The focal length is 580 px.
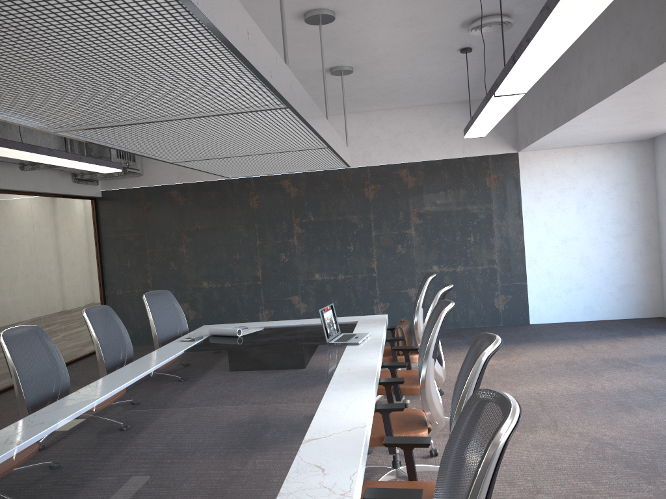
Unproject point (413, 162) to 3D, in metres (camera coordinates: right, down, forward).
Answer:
(1.20, -1.31, 8.62)

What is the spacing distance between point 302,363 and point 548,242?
5.70 meters

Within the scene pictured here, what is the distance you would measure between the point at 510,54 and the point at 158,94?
467 centimetres

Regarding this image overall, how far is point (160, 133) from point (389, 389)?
216 centimetres

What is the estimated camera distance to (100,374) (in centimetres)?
450

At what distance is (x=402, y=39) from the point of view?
5.39m

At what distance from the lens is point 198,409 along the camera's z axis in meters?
3.06

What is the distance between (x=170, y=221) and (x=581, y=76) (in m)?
6.29

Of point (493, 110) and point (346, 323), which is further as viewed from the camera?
point (346, 323)

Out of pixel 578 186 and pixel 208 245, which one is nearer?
pixel 578 186

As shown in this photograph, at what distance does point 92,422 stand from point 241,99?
1.82 m

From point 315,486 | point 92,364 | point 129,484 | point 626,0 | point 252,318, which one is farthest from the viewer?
point 252,318

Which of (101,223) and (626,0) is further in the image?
(101,223)

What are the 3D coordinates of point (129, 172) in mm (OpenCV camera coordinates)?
(-2924, -1109, 8297)

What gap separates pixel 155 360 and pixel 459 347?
4.20 meters

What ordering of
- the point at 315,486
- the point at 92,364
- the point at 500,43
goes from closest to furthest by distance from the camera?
the point at 315,486, the point at 500,43, the point at 92,364

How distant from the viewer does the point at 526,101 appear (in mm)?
7679

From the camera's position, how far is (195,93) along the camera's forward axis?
265cm

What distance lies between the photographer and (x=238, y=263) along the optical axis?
355 inches

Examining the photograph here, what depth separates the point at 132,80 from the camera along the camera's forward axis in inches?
92.5

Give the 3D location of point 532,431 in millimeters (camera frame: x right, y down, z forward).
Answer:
(1506, 1374, 4342)

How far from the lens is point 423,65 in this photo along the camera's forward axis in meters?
6.32

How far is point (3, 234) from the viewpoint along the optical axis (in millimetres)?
7108
